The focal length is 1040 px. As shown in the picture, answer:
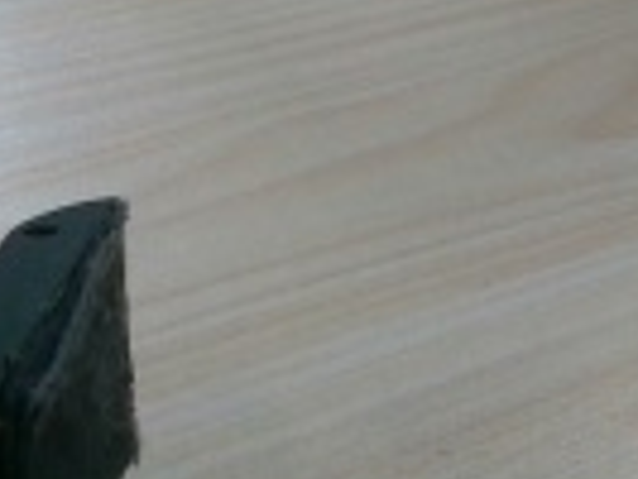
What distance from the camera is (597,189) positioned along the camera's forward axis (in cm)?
20.4

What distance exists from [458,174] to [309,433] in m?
0.07

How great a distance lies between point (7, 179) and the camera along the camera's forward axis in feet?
0.64

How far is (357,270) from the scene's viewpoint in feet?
0.60

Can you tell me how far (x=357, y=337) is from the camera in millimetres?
172

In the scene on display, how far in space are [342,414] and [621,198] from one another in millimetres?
78

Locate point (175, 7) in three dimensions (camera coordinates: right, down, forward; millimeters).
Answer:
(-35, -56, 248)

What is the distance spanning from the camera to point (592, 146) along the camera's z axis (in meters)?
0.21

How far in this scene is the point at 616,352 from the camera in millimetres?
173

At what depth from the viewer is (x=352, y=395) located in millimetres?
163

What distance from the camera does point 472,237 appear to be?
19.2 centimetres

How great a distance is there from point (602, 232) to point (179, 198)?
79mm

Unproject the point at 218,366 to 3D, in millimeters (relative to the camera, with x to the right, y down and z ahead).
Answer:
(-16, 20, 165)

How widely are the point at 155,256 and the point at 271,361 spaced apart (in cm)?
3.1

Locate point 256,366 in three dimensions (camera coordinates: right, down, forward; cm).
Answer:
(-1.0, 2.0, 16.6)

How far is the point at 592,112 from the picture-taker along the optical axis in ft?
0.74

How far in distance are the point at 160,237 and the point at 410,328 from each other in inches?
1.88

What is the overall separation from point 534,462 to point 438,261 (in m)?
0.04
